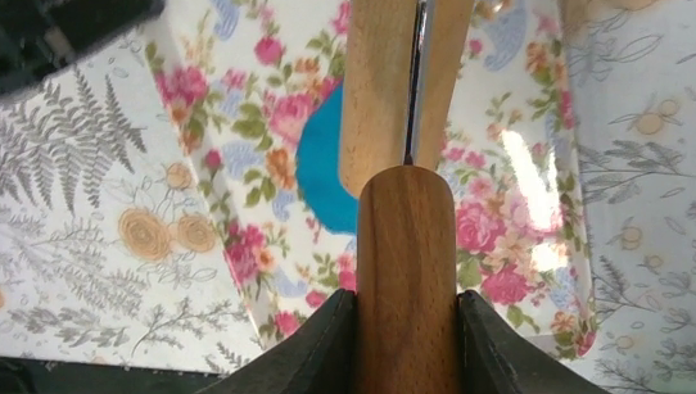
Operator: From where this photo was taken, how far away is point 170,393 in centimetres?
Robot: That's 44.6 centimetres.
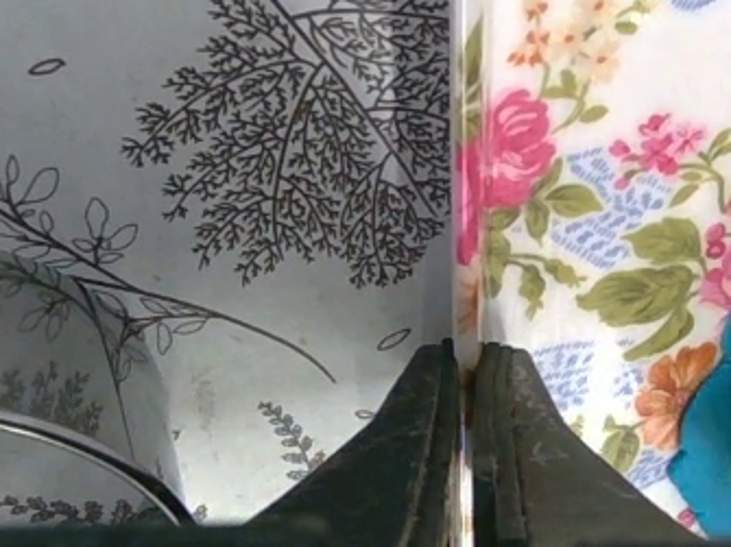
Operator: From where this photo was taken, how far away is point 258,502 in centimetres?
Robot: That's 16.0 centimetres.
